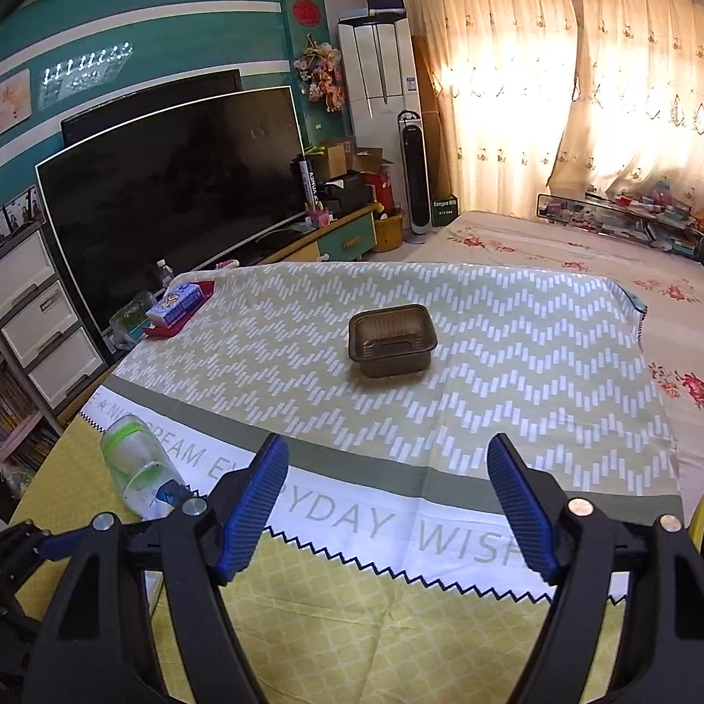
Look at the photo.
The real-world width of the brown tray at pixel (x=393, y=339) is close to 7.4 cm.
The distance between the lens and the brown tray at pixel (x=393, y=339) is 28.0 cm.
